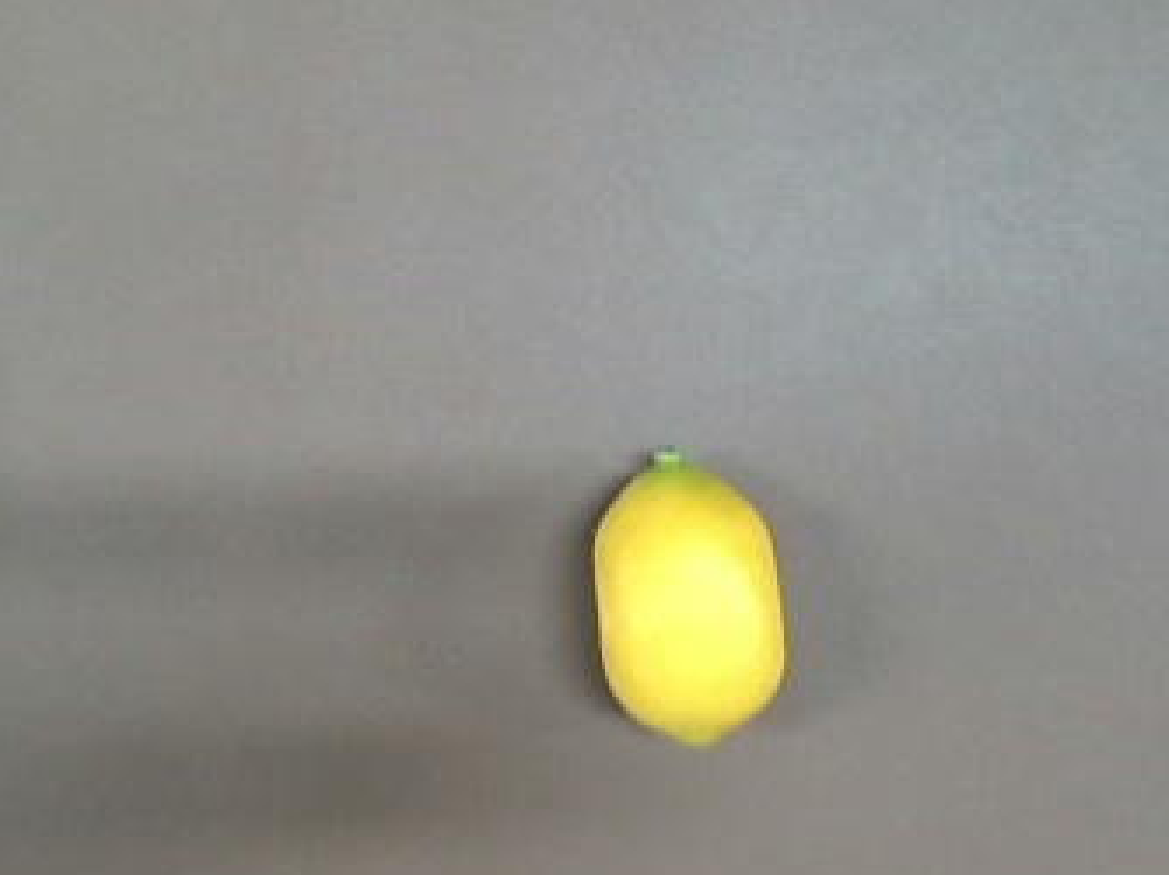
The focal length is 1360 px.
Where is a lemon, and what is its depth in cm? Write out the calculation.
Pixel: (687, 603)
Edge pixels: (676, 452), (700, 742)
Size in the image = √((700 - 676)² + (742 - 452)²) = 291 px
Physical size ≈ 9.1 cm
Depth = focal length × physical size / size in the image = 1360 × 9.1 / 291 = 42.5 cm
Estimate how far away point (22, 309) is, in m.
0.452
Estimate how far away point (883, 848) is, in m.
0.470
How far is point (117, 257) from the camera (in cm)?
44.8
